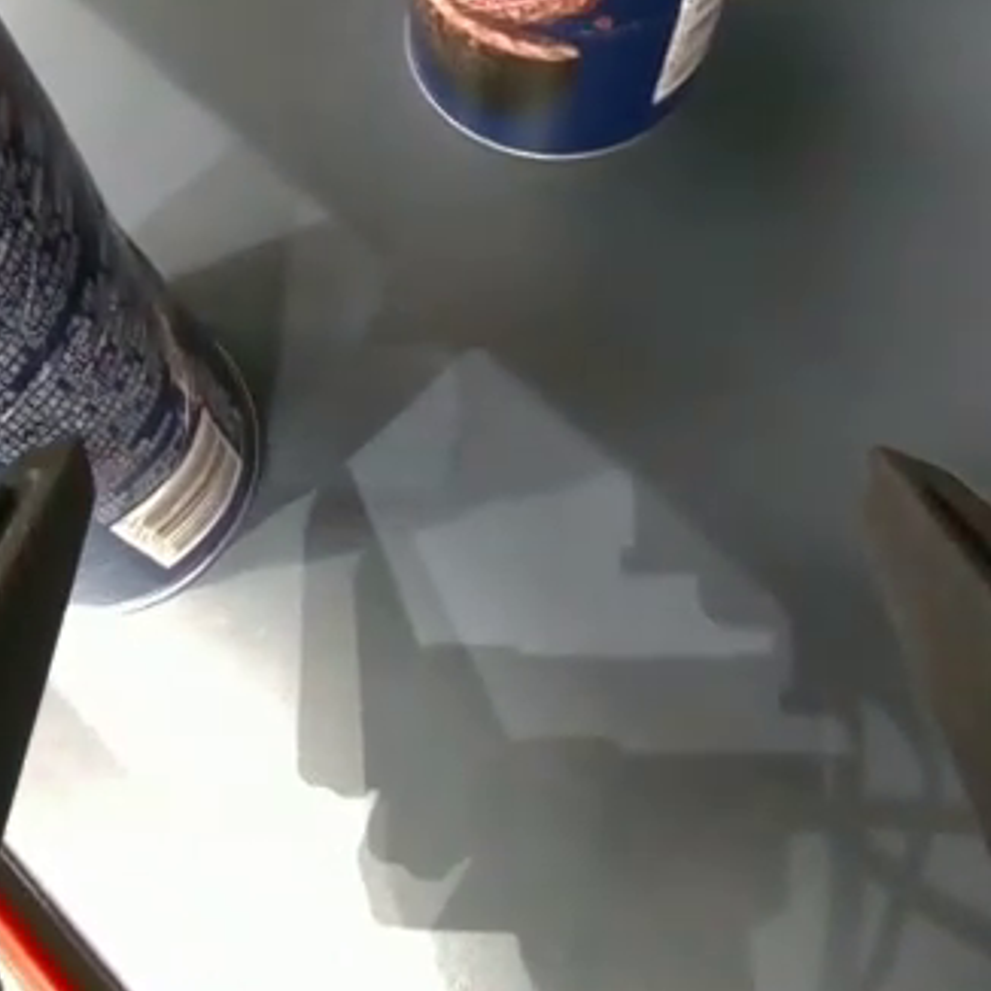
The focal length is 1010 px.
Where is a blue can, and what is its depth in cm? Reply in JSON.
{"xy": [557, 44], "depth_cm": 19.3}
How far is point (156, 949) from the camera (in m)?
0.191
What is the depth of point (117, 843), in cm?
19.7
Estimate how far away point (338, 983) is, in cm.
18.8
